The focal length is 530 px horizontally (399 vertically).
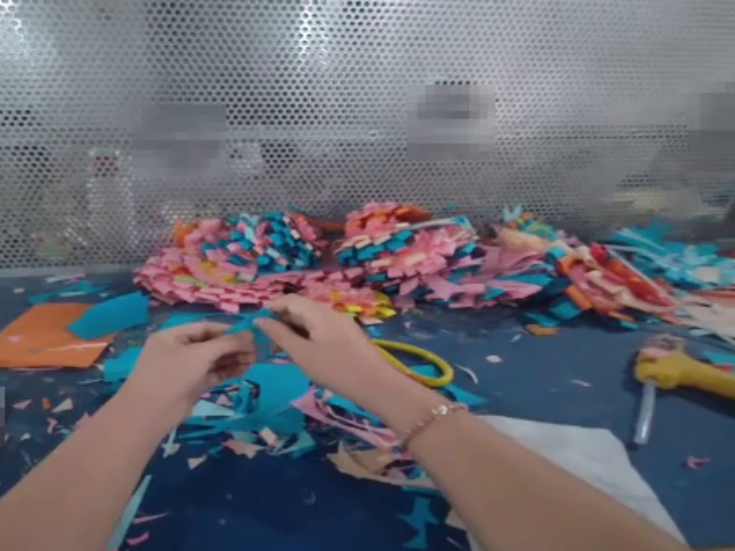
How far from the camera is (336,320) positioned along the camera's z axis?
37.1 centimetres

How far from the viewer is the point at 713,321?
686 millimetres

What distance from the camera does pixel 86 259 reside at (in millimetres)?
723

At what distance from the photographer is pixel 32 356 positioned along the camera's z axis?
45.7 cm

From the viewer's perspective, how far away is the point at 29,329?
1.671ft

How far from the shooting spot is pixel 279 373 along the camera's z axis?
466 mm

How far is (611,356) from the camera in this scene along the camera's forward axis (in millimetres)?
574

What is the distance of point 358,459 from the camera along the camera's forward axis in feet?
1.203

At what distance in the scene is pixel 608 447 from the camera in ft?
1.369
